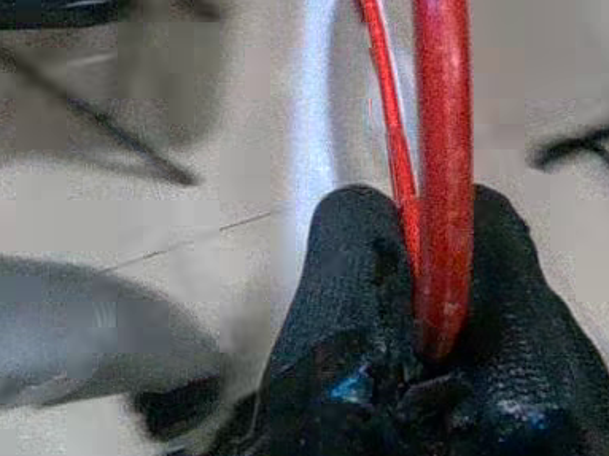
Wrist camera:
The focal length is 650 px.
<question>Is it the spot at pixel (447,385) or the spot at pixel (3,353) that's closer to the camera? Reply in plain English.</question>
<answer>Between the spot at pixel (447,385) and the spot at pixel (3,353), the one more in the foreground is the spot at pixel (447,385).</answer>
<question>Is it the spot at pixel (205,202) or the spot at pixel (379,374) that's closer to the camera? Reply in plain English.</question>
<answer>Between the spot at pixel (205,202) and the spot at pixel (379,374), the one more in the foreground is the spot at pixel (379,374).</answer>
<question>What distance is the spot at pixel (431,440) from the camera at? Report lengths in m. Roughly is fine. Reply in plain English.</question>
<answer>The spot at pixel (431,440) sits 0.06 m from the camera.</answer>
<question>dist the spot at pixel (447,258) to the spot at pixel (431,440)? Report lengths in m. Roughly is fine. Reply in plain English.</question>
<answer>In the real scene, the spot at pixel (447,258) and the spot at pixel (431,440) are separated by 0.02 m, point to point.</answer>
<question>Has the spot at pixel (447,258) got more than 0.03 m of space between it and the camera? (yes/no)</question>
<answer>yes</answer>
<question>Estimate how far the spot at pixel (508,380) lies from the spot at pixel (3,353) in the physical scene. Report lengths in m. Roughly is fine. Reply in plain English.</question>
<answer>Going straight from the spot at pixel (3,353) to the spot at pixel (508,380) covers 0.44 m.</answer>
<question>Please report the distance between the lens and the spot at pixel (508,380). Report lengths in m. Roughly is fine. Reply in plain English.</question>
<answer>From the viewpoint of this photo, the spot at pixel (508,380) is 0.06 m away.</answer>
